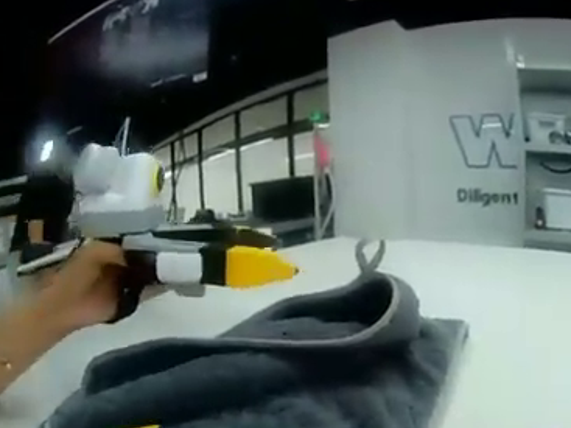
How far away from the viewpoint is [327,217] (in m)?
2.936

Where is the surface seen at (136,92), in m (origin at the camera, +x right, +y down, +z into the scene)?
(-0.335, -0.281, 0.642)

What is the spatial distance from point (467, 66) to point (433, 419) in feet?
9.630

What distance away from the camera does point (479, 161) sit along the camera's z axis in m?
2.307

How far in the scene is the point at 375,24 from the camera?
8.809ft

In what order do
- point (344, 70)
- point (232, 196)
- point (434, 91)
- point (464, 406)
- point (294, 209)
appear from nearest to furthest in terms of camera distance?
point (464, 406) < point (434, 91) < point (344, 70) < point (294, 209) < point (232, 196)

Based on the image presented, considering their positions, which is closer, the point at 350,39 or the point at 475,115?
the point at 475,115

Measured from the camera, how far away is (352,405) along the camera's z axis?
0.647 feet

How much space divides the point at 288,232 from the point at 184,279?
8.916 ft

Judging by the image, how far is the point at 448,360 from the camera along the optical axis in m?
0.238

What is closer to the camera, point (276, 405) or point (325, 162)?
point (276, 405)

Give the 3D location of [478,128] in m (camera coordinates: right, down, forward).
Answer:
(1.510, -0.784, 2.300)

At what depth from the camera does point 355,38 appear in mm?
2817

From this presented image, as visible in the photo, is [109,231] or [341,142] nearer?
[109,231]

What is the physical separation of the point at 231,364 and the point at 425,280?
444 mm

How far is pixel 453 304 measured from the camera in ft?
1.356

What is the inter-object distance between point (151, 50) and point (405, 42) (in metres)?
2.708

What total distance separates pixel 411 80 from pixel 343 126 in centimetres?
76.5

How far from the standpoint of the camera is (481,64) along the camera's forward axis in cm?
223.2

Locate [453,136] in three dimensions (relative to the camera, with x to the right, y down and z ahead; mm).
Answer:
(1343, -711, 2433)

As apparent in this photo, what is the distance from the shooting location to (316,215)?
298.3cm

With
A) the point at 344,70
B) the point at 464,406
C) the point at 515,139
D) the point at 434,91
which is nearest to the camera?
the point at 464,406

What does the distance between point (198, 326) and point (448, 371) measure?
33.2cm
